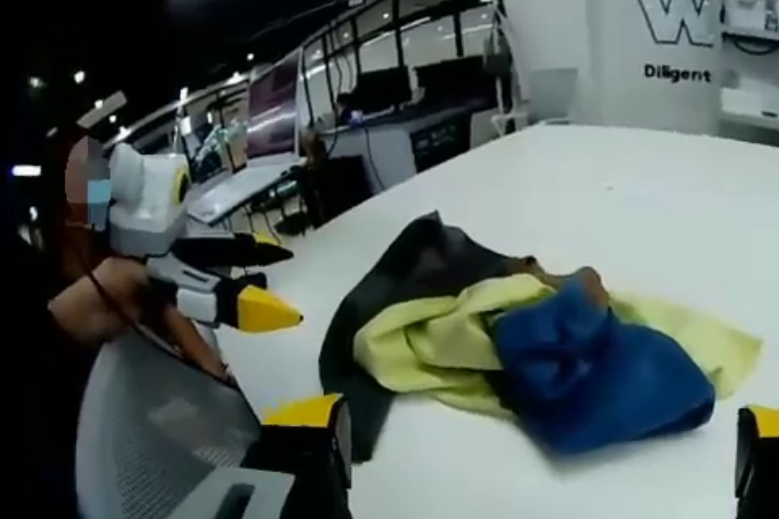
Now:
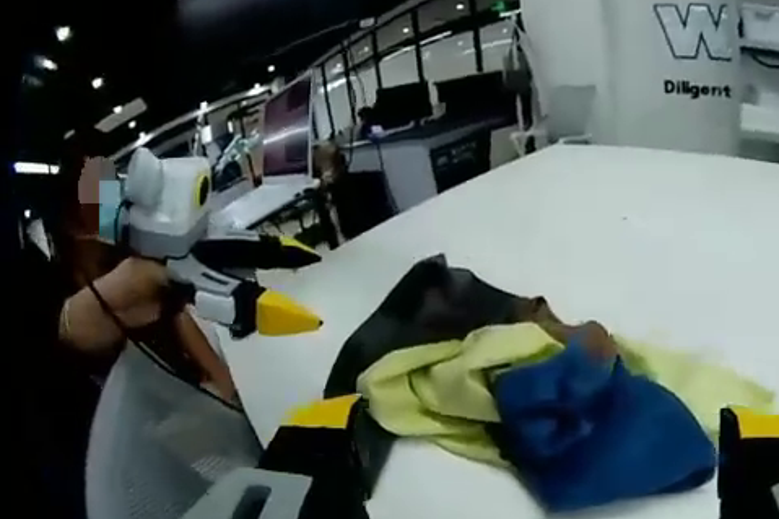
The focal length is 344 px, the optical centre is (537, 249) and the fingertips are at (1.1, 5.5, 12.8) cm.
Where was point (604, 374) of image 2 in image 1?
[599, 318]
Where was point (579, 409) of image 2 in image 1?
[578, 350]
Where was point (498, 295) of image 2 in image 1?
[490, 255]
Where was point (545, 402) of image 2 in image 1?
[546, 344]
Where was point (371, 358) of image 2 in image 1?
[367, 316]
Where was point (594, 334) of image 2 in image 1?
[588, 279]
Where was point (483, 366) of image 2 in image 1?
[481, 311]
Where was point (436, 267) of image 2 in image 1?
[431, 224]
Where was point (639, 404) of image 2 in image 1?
[635, 344]
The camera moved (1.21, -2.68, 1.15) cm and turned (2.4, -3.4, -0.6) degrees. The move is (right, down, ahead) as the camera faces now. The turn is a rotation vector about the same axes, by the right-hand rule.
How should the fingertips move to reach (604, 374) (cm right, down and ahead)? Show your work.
Same point in image 1: (599, 318)
Lens distortion: too large to triangulate
Depth ≈ 22.2 cm
Right of the camera ≈ 4.5 cm
Down from the camera ≈ 8.5 cm
Offset = (right, down, depth) - fingertips = (4.5, 8.5, 22.2) - (1.1, 5.5, 12.8) = (3.4, 3.0, 9.4) cm
Is that point where the fingertips would close? no
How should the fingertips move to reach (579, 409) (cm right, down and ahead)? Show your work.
Same point in image 1: (578, 350)
Lens distortion: too large to triangulate
Depth ≈ 20.6 cm
Right of the camera ≈ 2.7 cm
Down from the camera ≈ 10.4 cm
Offset = (right, down, depth) - fingertips = (2.7, 10.4, 20.6) - (1.1, 5.5, 12.8) = (1.6, 4.9, 7.8) cm
Is that point where the fingertips would close? no
